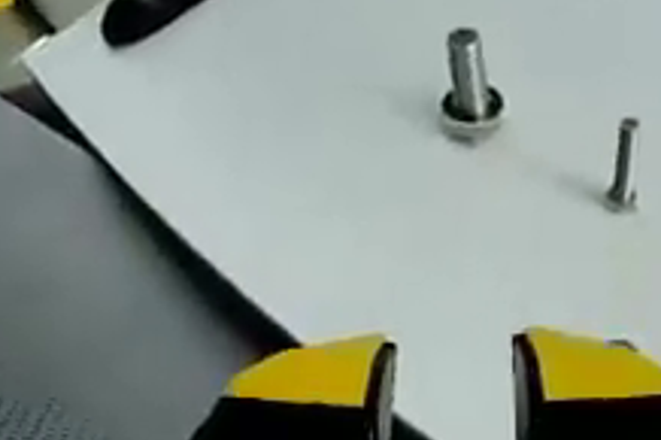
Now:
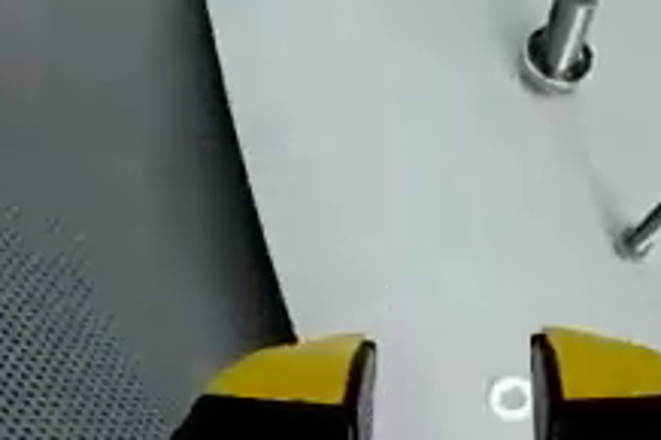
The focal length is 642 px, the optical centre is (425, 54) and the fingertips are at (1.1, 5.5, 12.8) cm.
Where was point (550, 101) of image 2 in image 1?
[484, 141]
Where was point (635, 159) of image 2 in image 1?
[582, 142]
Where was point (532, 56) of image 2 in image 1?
[450, 114]
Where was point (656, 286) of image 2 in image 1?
[659, 214]
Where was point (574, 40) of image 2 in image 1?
[479, 85]
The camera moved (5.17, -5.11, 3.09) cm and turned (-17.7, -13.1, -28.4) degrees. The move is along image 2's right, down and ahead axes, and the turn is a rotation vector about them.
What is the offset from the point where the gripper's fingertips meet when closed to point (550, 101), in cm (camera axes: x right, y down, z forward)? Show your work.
In image 1: (484, 141)
Lens distortion: small
Without the rotation = (484, 141) rotated by (17.7, 13.1, 28.4) degrees = (631, 4)
Disparity in y = 4 - 101 = -97 px
Pixels from centre = 4 - 54 = -50 px
Depth = (focal length * move down - pixels from centre * move ahead) / disparity = (642 * (-5.11) - (-50) * 3.09) / (-97) = (-3280.62 - (-154.5)) / (-97) = -3126.12 / (-97) = 32.2 cm
Right of the camera = (x - centre x) * depth / focal length = (550 - 425) * 32.2 / 642 = 6.3 cm
Down from the camera = (y - centre y) * depth / focal length = (101 - 54) * 32.2 / 642 = 2.4 cm
Offset = (right, down, depth) - fingertips = (6.3, 2.4, 32.2) - (1.1, 5.5, 12.8) = (5.2, -3.1, 19.4) cm
Between the fingers? no
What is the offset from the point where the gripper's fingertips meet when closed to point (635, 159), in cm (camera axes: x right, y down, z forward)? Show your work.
In image 1: (582, 142)
Lens distortion: small
Without the rotation = (582, 142) rotated by (17.7, 13.1, 28.4) degrees = (724, 55)
Disparity in y = 55 - 159 = -104 px
Pixels from centre = 55 - 54 = 1 px
Depth = (focal length * move down - pixels from centre * move ahead) / disparity = (642 * (-5.11) - 1 * 3.09) / (-104) = (-3280.62 - 3.09) / (-104) = -3283.71 / (-104) = 31.6 cm
Right of the camera ~ 10.8 cm
Down from the camera ~ 5.4 cm
Offset = (right, down, depth) - fingertips = (10.8, 5.4, 31.6) - (1.1, 5.5, 12.8) = (9.7, -0.1, 18.8) cm
Between the fingers? no
